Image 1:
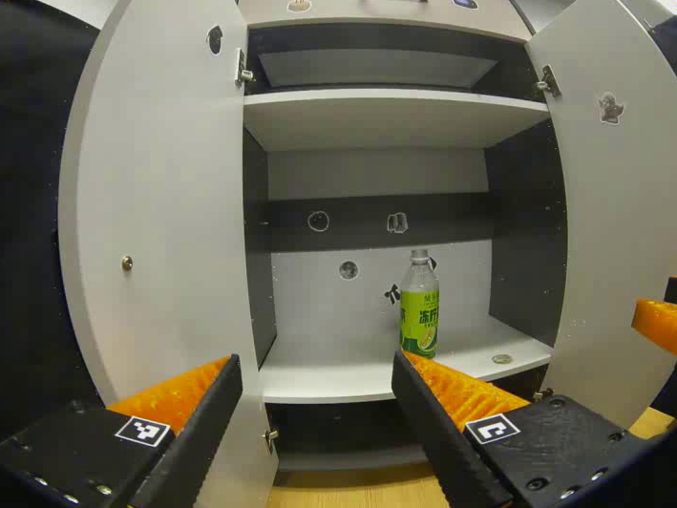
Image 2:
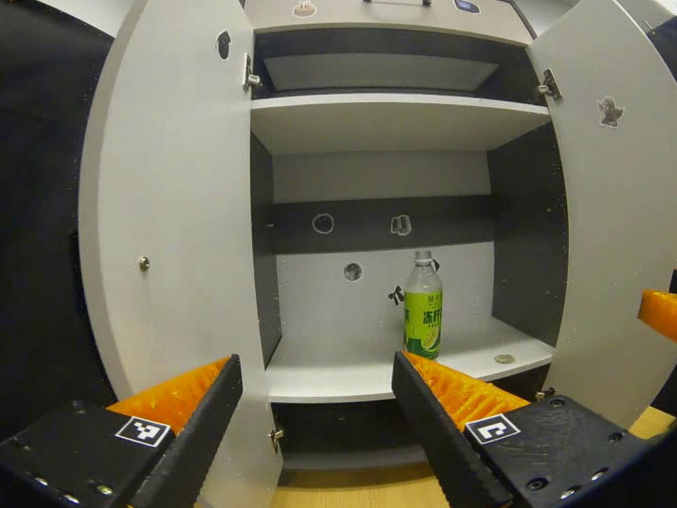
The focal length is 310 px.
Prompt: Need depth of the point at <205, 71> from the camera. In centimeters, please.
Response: 19.3 centimetres

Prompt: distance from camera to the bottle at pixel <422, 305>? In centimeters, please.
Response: 43.4 centimetres

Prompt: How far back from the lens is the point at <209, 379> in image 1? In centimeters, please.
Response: 12.9 centimetres

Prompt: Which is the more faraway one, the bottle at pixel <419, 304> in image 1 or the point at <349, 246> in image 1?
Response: the point at <349, 246> in image 1

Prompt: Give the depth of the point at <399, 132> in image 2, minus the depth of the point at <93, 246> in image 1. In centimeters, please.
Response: 36.8 centimetres

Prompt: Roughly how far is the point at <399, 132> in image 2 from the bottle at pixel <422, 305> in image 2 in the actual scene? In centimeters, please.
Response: 31.5 centimetres

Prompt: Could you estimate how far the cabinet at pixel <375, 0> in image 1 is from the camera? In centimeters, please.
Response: 29.9 centimetres

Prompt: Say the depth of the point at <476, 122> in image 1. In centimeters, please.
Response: 42.1 centimetres

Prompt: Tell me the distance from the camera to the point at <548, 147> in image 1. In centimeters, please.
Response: 38.2 centimetres

